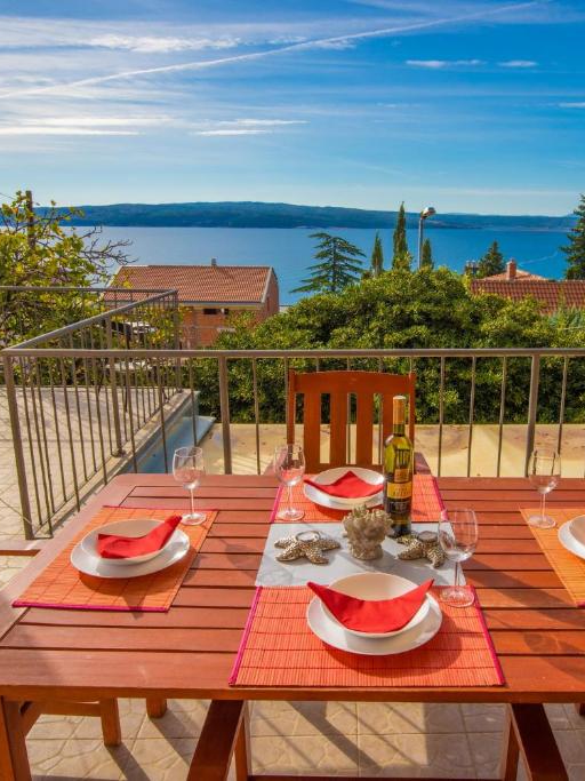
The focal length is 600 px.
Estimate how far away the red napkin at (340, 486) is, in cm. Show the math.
Edges: (310, 486), (381, 481)
Physical size: about 23.6 cm
Apparent size = sqrt((381 - 310)^2 + (486 - 481)^2) = 71 px
Depth = focal length * physical size / apparent size = 600 * 23.6 / 71 = 199.4 cm
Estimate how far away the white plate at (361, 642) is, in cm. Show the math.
Edges: (308, 626), (441, 625)
Physical size: about 27.3 cm
Apparent size = sqrt((441 - 308)^2 + (626 - 625)^2) = 133 px
Depth = focal length * physical size / apparent size = 600 * 27.3 / 133 = 123.2 cm
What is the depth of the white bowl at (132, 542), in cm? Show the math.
Edges: (93, 544), (177, 527)
Physical size: about 23.9 cm
Apparent size = sqrt((177 - 93)^2 + (544 - 527)^2) = 86 px
Depth = focal length * physical size / apparent size = 600 * 23.9 / 86 = 166.7 cm
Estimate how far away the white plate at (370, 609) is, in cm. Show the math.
Edges: (307, 587), (432, 585)
Physical size: about 29.1 cm
Apparent size = sqrt((432 - 307)^2 + (587 - 585)^2) = 125 px
Depth = focal length * physical size / apparent size = 600 * 29.1 / 125 = 139.7 cm
